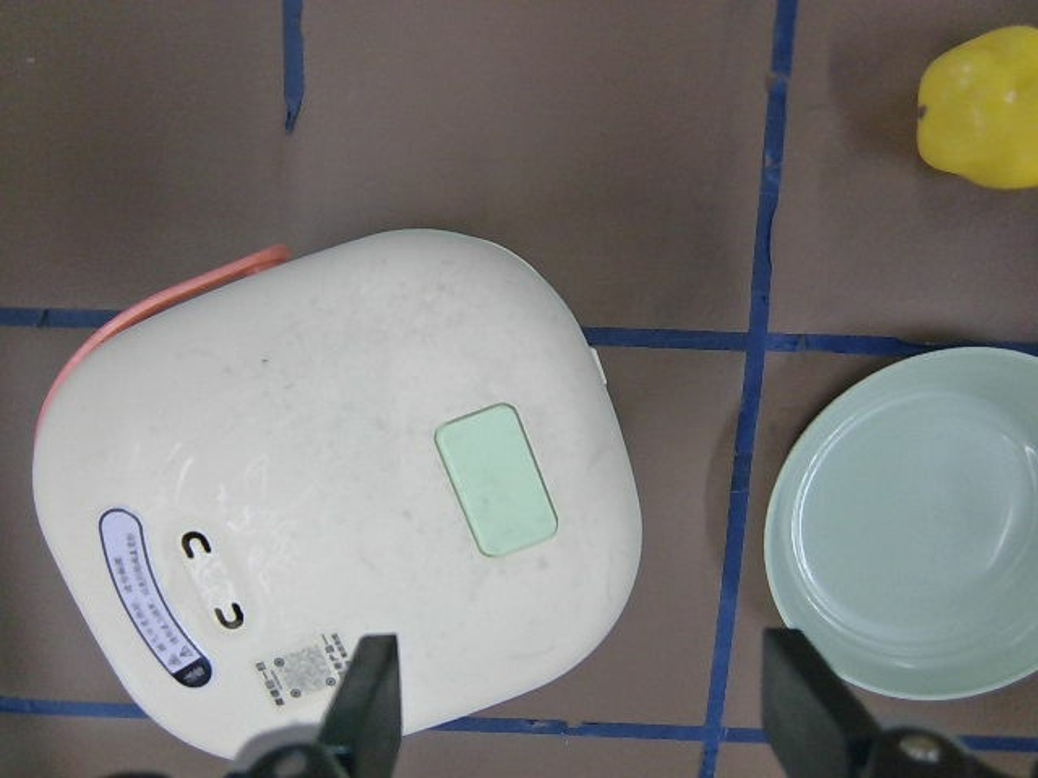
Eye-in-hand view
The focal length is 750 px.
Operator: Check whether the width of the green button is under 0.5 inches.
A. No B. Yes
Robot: A
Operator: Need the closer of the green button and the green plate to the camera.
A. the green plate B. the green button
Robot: B
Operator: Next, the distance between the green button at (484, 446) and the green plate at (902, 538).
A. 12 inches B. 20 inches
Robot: A
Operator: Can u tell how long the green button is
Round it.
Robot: 2 inches
